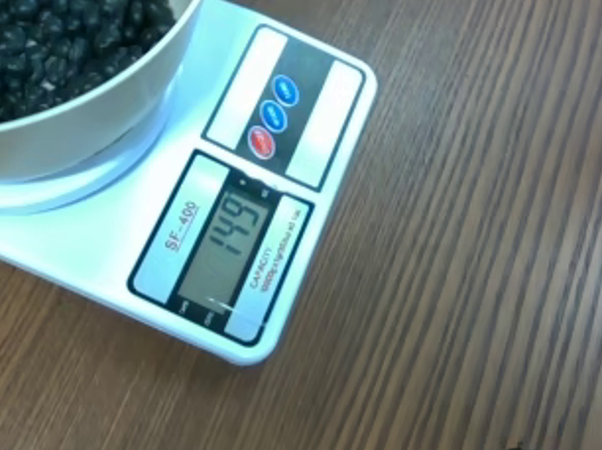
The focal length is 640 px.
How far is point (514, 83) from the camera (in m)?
0.314
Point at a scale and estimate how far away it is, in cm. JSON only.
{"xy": [176, 226], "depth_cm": 25.7}
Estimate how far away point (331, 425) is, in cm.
25.5
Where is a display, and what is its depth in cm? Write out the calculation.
Location: (240, 217)
Endpoints: (201, 303), (250, 196)
Span in pixels = sqrt((250 - 201)^2 + (303 - 196)^2) = 118 px
Actual span: about 5.0 cm
Depth = focal length * actual span / span in pixels = 640 * 5.0 / 118 = 27.1 cm
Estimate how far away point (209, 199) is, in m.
0.263
